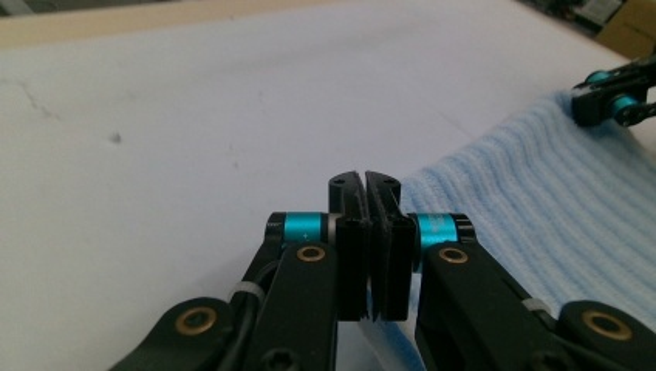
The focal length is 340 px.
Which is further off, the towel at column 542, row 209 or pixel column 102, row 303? My answer is the towel at column 542, row 209.
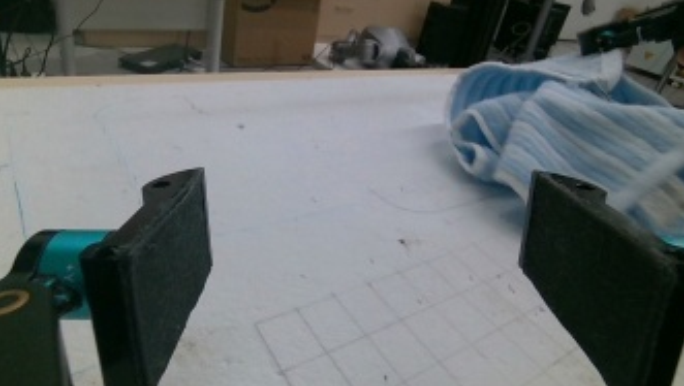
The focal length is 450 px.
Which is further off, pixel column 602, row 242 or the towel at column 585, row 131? My answer is the towel at column 585, row 131.
